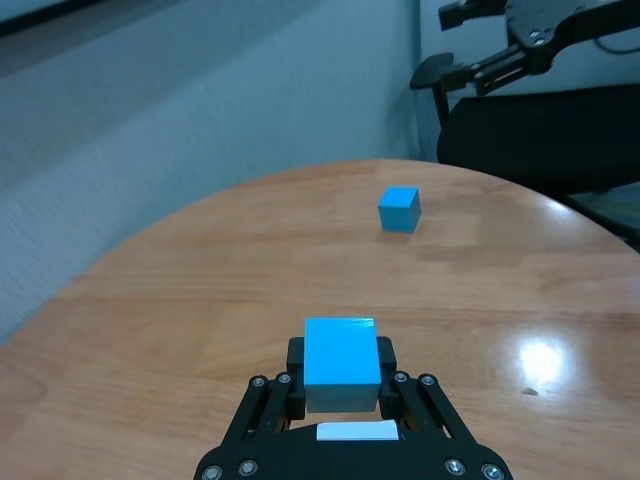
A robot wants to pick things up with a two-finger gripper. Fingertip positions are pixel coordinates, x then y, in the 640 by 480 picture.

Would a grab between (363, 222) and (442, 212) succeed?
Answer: Yes

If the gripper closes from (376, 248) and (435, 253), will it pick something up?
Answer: No

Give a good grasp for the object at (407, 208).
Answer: [[375, 214], [428, 218]]

